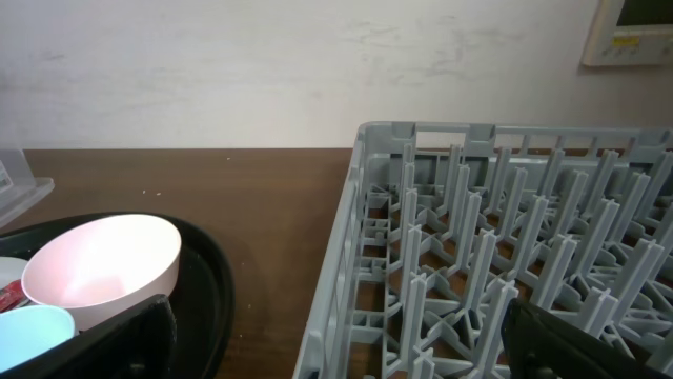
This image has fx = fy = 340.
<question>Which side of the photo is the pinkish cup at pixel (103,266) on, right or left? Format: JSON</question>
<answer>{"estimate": "left"}</answer>
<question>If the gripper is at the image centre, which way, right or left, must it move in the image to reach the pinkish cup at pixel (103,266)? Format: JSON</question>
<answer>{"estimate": "left"}</answer>
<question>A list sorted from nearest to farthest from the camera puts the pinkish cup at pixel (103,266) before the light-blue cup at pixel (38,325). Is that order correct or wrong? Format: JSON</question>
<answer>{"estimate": "wrong"}</answer>
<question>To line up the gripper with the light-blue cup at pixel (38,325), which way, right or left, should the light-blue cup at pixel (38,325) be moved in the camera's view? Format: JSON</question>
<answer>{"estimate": "right"}</answer>
